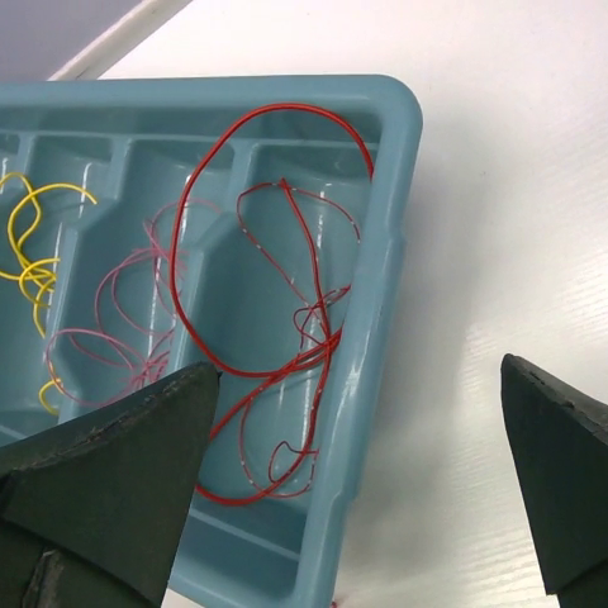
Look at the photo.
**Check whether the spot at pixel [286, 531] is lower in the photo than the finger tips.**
Yes.

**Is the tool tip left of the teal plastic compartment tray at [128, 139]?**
no

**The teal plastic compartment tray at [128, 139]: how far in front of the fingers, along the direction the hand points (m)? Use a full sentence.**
The forward distance from the fingertips along the tool axis to the teal plastic compartment tray at [128, 139] is 0.278 metres.

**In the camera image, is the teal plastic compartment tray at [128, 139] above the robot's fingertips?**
Yes.

